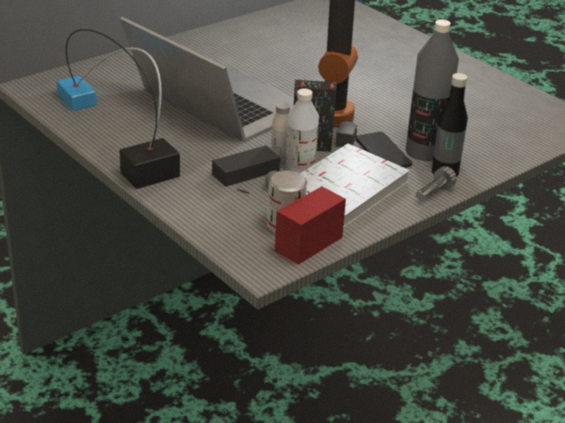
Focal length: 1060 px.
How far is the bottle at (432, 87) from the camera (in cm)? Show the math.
Real size ≈ 31.8 cm
Edges: (422, 160), (443, 19)
Apparent size = √((443 − 422)² + (160 − 19)²) = 143 px
Depth = focal length × real size / apparent size = 1060 × 31.8 / 143 = 235.7 cm
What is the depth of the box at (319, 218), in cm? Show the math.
Real size ≈ 15.7 cm
Edges: (275, 245), (345, 203)
Apparent size = √((345 − 275)² + (245 − 203)²) = 82 px
Depth = focal length × real size / apparent size = 1060 × 15.7 / 82 = 203.0 cm
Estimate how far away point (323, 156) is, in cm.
234.5
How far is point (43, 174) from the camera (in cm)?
277.0
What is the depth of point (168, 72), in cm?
241.2
